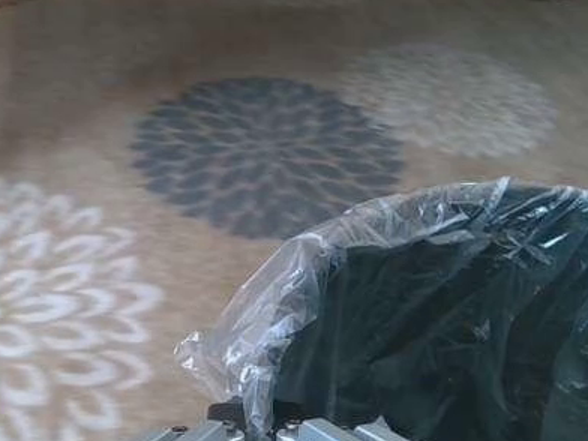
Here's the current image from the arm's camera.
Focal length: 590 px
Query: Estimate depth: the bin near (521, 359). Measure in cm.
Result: about 24.2 centimetres
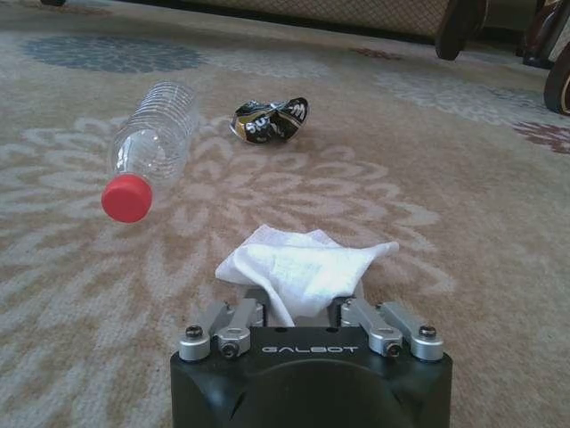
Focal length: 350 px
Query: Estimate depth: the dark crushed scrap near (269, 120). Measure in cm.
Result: about 40.7 centimetres
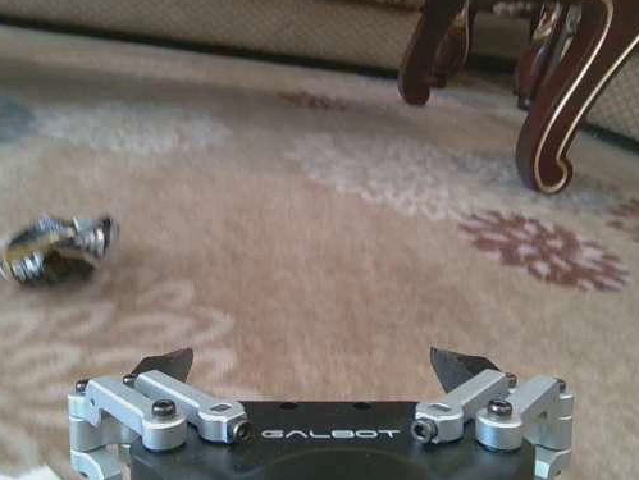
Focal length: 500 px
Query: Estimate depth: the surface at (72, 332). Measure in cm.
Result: about 36.2 centimetres
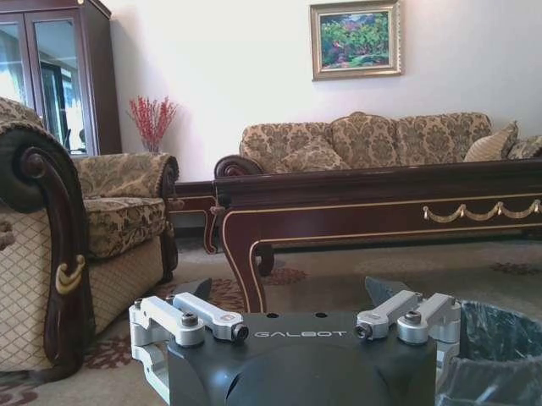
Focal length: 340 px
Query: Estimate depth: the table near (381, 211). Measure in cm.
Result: about 99.6 centimetres
